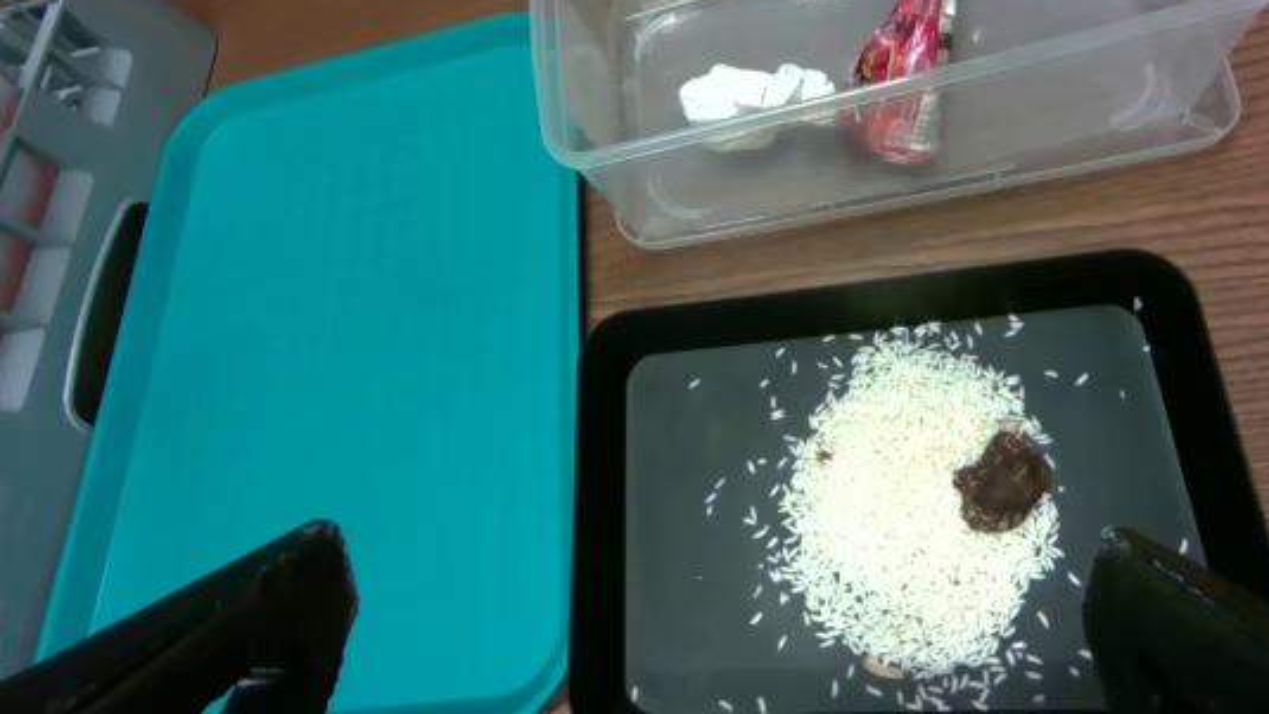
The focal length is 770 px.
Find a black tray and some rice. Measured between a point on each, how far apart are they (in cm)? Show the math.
Black tray: pixel (1151, 463), depth ≈ 32.9 cm
Rice: pixel (907, 425), depth ≈ 35.5 cm
Difference in the image plane ≈ 10.0 cm
Depth difference = 35.5 - 32.9 = 2.6 cm
Distance = √(difference in the image plane² + depth difference²) = √(10.0² + 2.6²) = 10.3 cm
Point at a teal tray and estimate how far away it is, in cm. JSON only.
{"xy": [338, 390], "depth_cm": 43.9}
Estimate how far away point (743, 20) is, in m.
0.472
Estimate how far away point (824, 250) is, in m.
0.407
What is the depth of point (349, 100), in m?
0.527
